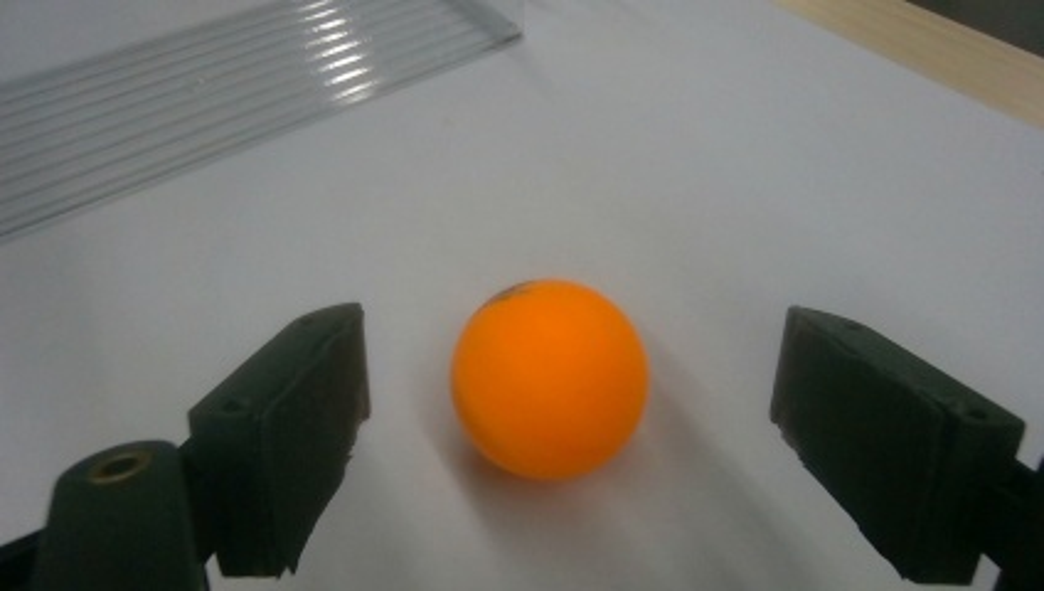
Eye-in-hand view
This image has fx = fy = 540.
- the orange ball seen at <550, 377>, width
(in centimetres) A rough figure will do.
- 4 centimetres
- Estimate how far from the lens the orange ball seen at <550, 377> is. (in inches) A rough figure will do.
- 4 inches
